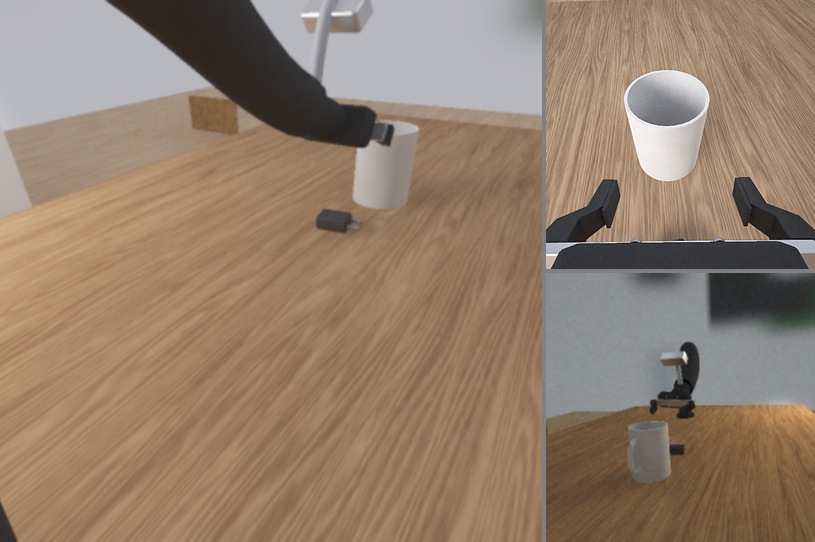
Tell me which of the spot at pixel 689,144 and the spot at pixel 686,13 is more distant from the lens.
1) the spot at pixel 686,13 2) the spot at pixel 689,144

1

Tell me which of the spot at pixel 652,236 and the mug at 667,109 is more distant from the lens.
1) the mug at 667,109 2) the spot at pixel 652,236

1

Tell me which of the spot at pixel 622,40 and the spot at pixel 756,122 is more distant from the lens.
1) the spot at pixel 756,122 2) the spot at pixel 622,40

2

Tell me which of the spot at pixel 677,207 and the spot at pixel 752,37 is more distant from the lens.
1) the spot at pixel 677,207 2) the spot at pixel 752,37

2

What's the distance between the spot at pixel 622,40 and the mug at 667,109?
1) 31 cm 2) 12 cm 3) 19 cm

1

